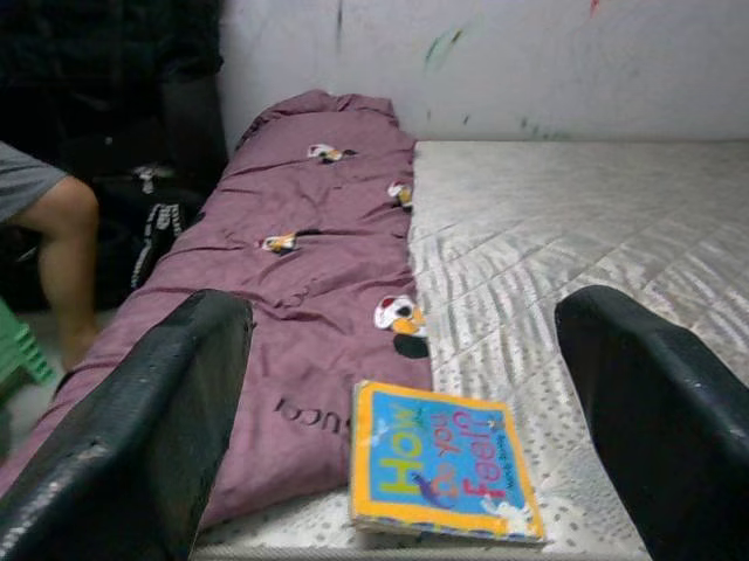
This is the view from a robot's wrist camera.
Operator: Measure the width of the book from the image.
Robot: I'd put it at 17.9 centimeters.
Operator: In this picture, how far from the camera is the book?
Robot: 46.4 centimeters, roughly.
